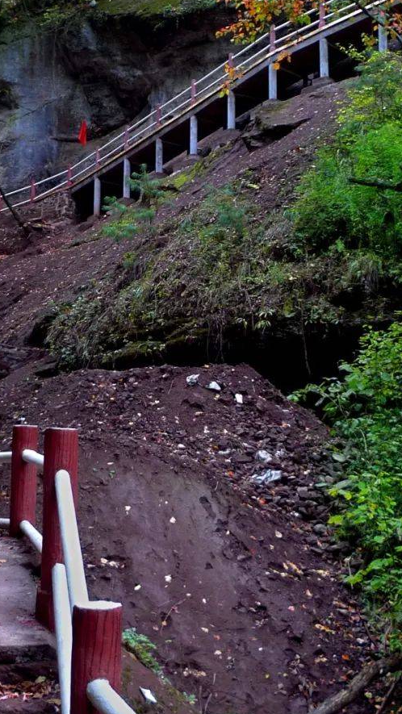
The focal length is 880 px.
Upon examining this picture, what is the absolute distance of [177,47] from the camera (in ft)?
78.9

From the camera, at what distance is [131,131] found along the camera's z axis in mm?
23559

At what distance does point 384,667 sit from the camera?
241 inches

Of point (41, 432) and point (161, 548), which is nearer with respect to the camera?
point (161, 548)

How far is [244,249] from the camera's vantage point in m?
10.8

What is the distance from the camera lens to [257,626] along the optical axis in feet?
21.1

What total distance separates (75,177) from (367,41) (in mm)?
14505

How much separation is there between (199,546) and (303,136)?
333 inches

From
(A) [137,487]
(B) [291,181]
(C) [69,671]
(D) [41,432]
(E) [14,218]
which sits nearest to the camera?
(C) [69,671]

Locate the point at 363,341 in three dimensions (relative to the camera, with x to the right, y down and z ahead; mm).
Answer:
(1576, -157, 8576)

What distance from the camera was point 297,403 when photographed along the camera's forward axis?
369 inches

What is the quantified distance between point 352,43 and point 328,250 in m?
9.50

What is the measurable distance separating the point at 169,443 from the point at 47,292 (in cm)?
884

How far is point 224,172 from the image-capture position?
14.6 meters

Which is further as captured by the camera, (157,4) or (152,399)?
(157,4)

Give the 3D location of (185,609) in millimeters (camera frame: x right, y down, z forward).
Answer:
(-117, 1800, 6348)

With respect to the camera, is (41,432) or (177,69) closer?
(41,432)

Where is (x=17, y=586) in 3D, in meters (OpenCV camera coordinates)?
(-1.06, 1.32, 5.06)

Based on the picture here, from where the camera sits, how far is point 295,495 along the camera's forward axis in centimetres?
794

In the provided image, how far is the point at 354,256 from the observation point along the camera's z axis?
31.6 ft

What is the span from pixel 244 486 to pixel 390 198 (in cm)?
364

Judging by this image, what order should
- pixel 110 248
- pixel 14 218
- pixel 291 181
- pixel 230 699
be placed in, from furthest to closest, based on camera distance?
pixel 14 218, pixel 110 248, pixel 291 181, pixel 230 699

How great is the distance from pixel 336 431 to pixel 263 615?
2712 millimetres
